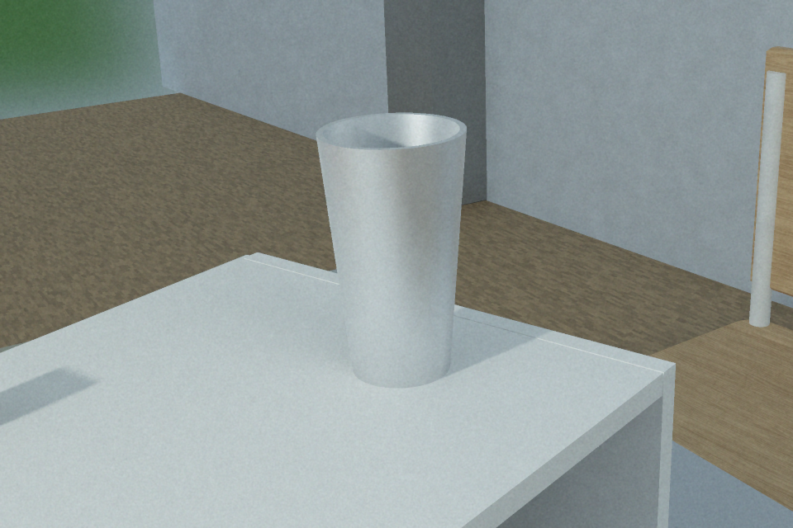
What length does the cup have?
5.0 inches
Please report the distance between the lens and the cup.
19.9 inches
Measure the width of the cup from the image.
2.2 inches
